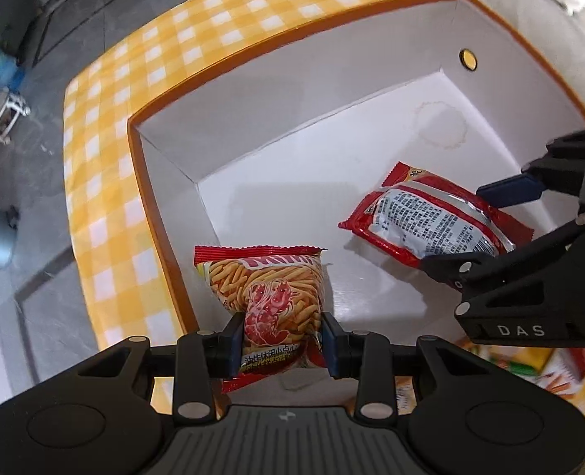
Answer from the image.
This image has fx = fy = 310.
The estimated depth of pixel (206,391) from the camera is 6.7 centimetres.
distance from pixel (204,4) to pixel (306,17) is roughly 18.4 centimetres
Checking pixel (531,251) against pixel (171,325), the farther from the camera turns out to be pixel (171,325).
